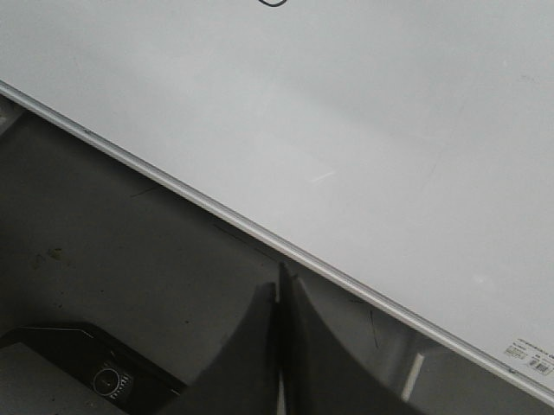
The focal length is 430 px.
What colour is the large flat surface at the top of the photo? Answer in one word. White
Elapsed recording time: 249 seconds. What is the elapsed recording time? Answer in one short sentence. The elapsed recording time is 249 seconds.
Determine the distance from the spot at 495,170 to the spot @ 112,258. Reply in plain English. Around 1.03m.
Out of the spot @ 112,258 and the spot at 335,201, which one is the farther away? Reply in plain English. The more distant is the spot @ 112,258.
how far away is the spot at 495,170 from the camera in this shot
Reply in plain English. The spot at 495,170 sits about 0.35m away.
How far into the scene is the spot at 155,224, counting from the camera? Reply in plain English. The camera is 1.20m from the spot at 155,224.
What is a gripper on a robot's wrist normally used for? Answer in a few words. Grasping and holding objects
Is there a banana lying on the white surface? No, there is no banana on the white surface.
